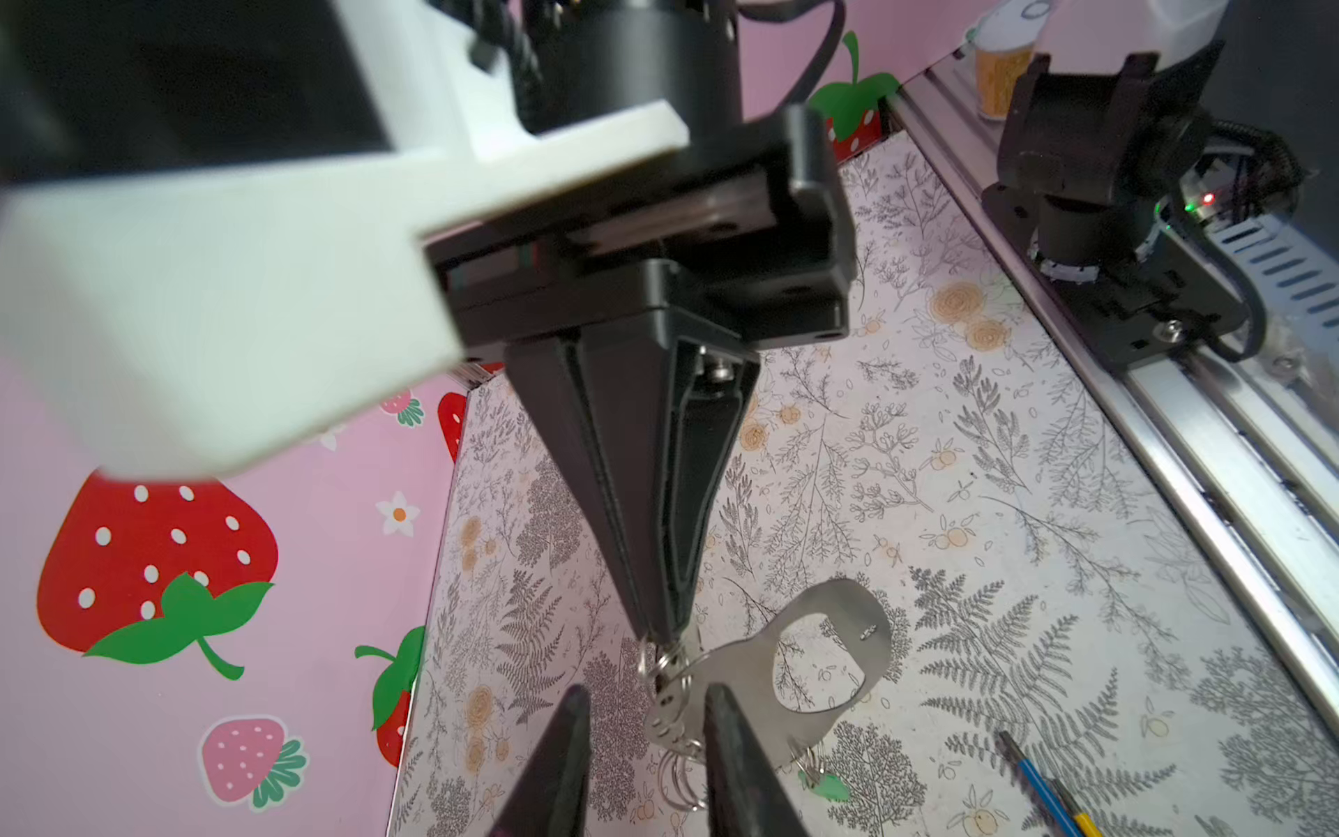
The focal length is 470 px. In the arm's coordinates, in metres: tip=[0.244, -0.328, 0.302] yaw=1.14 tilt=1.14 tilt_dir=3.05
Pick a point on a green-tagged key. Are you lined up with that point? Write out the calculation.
Green-tagged key: at (830, 789)
Going straight down, the gripper lands at: (916, 738)
Offset right in the image ≈ -0.059 m
Offset up in the image ≈ -0.026 m
Image right, in the arm's axes = (cos(yaw), sin(yaw)) = (cos(1.14), sin(1.14)) = (0.418, 0.909)
Image up, in the arm's axes = (-sin(yaw), cos(yaw)) = (-0.909, 0.418)
Move = offset right · image right + offset up · image up = -0.059 · (0.418, 0.909) + (-0.026) · (-0.909, 0.418) = (-0.001, -0.064) m
New position = tip + move = (0.244, -0.328) + (-0.001, -0.064) = (0.243, -0.392) m
Length of the move = √((-0.001)² + (-0.064)²) = 0.064 m
Lined up (within 0.02 m)? 0.064 ≥ 0.02, so no
